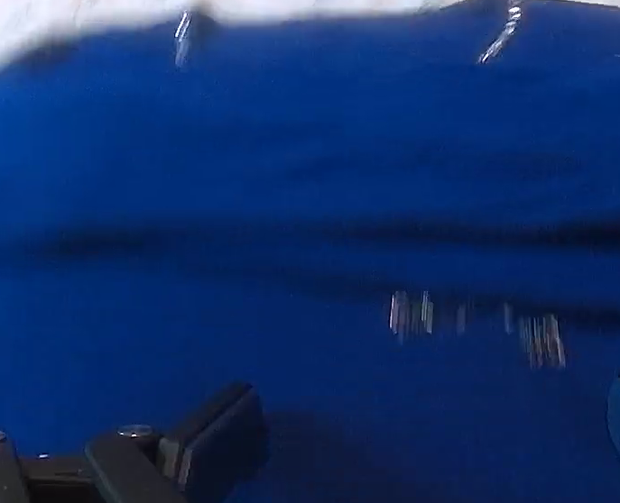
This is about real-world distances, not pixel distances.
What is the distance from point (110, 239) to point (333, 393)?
9.9 cm

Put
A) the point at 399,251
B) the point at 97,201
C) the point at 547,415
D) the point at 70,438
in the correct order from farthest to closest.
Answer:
the point at 97,201 > the point at 399,251 > the point at 70,438 > the point at 547,415

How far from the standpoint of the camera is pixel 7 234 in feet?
0.769

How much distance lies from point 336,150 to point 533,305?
0.087m

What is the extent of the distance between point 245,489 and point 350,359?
0.140 feet

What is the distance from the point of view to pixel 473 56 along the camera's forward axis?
269mm

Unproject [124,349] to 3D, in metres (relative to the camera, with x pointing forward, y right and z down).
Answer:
(0.182, -0.052, 0.027)

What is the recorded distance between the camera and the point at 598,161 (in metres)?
0.187

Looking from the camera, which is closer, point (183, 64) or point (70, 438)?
point (70, 438)

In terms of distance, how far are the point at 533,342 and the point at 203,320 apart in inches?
3.49

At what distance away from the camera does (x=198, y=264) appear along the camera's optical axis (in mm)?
201

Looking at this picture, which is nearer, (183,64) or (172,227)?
(172,227)

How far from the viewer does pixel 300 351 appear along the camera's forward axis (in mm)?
170

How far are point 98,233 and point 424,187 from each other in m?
0.108

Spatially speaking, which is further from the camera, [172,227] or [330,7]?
[330,7]

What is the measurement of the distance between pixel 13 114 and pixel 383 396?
23.5cm

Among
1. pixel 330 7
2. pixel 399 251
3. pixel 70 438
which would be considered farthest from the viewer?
pixel 330 7

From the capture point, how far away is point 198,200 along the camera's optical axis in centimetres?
21.6

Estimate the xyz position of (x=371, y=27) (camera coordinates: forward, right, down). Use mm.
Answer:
(314, 27, -109)

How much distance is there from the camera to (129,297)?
0.197 meters

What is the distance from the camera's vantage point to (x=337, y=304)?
17.8 centimetres

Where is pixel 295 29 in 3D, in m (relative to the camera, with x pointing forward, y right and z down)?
(0.329, -0.010, -0.112)

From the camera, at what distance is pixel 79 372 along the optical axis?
17.9cm
